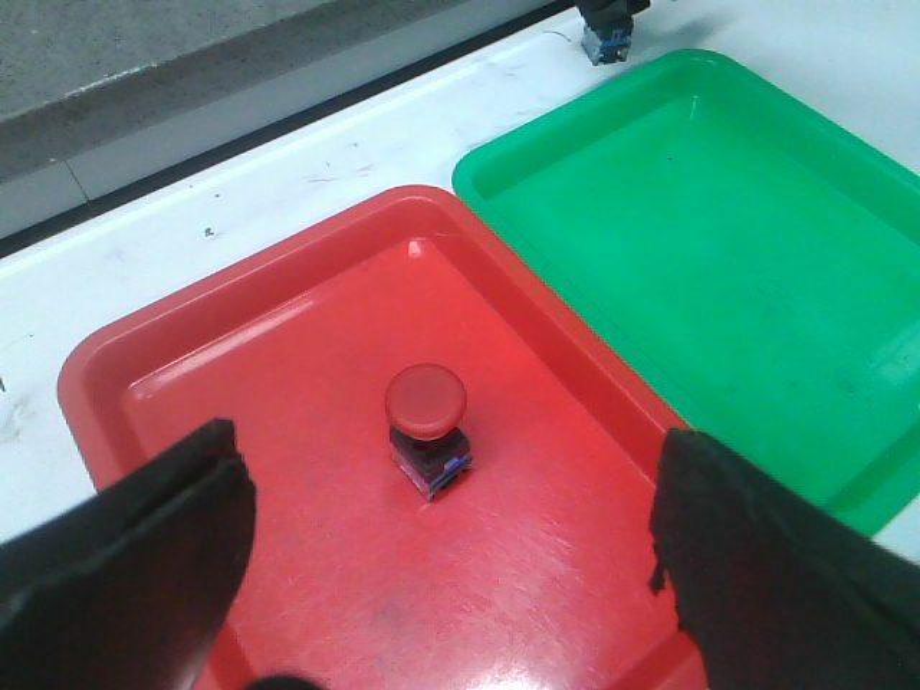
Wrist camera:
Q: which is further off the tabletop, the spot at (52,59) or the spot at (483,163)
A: spot at (52,59)
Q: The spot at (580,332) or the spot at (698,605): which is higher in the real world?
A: spot at (698,605)
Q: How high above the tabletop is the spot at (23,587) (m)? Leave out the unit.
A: 0.292
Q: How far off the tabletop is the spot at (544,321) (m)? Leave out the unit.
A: 0.026
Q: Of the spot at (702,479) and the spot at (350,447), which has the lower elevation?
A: spot at (350,447)
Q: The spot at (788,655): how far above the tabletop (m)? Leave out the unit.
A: 0.271
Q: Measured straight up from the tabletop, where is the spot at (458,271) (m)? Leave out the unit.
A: 0.000
